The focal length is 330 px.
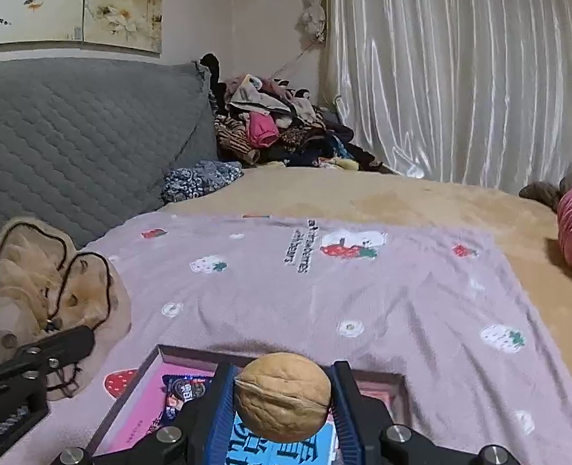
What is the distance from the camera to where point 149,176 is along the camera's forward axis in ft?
3.698

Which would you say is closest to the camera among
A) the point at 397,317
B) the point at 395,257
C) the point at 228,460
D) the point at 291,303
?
the point at 228,460

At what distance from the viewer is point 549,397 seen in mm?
278

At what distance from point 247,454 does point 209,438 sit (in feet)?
0.847

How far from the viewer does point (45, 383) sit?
0.101 metres

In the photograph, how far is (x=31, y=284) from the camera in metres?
0.140

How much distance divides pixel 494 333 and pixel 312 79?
2391mm

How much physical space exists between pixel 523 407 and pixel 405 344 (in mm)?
182

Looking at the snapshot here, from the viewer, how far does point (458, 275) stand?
0.559 meters

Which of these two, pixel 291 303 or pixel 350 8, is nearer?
pixel 291 303

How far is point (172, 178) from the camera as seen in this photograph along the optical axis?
3.999 feet

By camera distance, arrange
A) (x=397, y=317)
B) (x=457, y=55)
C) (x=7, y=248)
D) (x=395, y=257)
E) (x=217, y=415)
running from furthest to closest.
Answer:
(x=457, y=55) > (x=395, y=257) > (x=397, y=317) > (x=7, y=248) > (x=217, y=415)

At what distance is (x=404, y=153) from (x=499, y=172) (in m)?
0.841

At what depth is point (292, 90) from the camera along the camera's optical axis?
7.365 feet

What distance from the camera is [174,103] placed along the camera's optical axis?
4.331ft

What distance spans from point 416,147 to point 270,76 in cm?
122.1

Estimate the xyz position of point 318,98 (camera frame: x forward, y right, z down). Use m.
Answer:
(2.411, 0.247, -1.051)

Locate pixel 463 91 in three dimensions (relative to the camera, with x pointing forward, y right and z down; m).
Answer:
(2.077, 1.313, -1.117)

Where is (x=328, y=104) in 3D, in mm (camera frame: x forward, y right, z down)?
(2368, 314, -980)

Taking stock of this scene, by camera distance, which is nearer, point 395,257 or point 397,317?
point 397,317

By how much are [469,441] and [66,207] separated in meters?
0.985

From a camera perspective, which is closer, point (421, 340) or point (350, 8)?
point (421, 340)

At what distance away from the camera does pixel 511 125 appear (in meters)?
2.080
